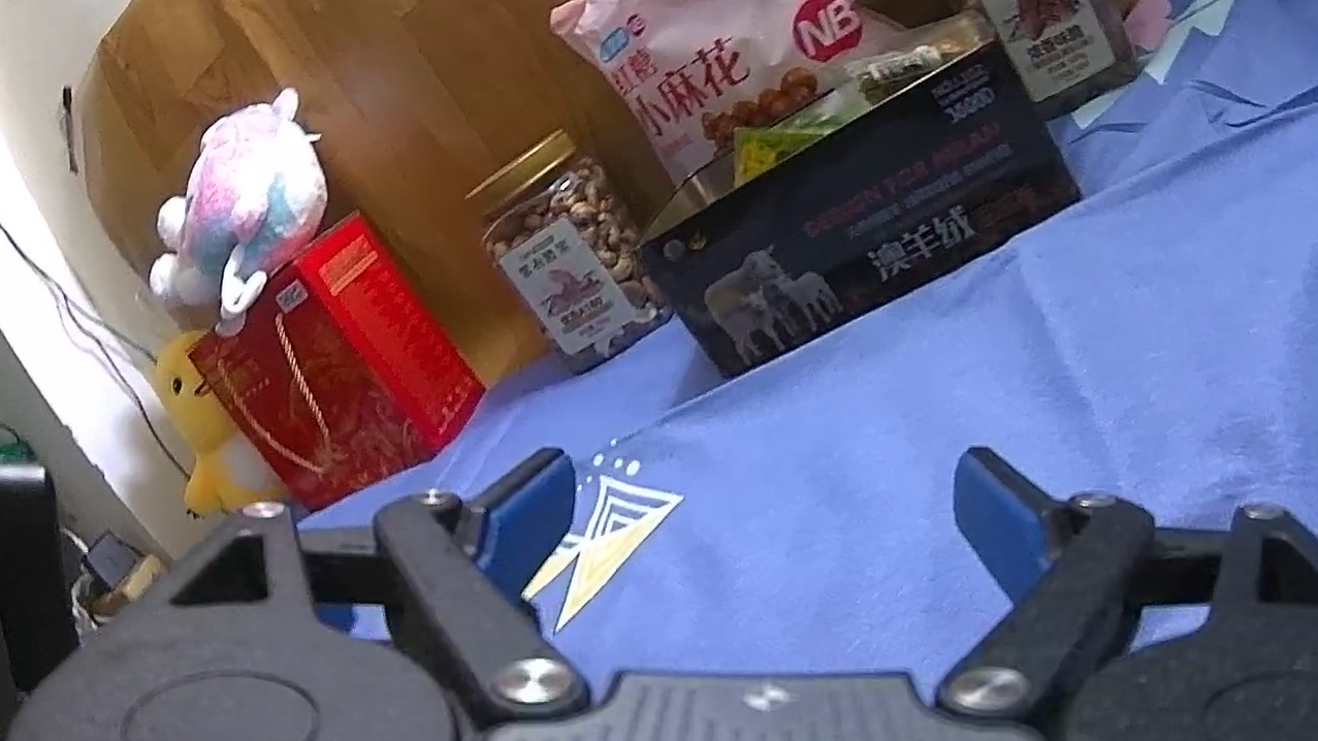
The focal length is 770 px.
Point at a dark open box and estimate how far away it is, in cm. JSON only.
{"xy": [863, 226], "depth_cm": 35.4}
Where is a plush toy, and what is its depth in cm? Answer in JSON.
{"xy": [238, 205], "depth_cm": 48.9}
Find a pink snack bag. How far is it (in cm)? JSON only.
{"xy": [728, 51], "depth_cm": 47.6}
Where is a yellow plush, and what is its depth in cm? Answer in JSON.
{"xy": [210, 421], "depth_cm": 60.1}
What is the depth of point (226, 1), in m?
0.557
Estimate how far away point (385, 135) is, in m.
0.603
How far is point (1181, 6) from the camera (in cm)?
42.7
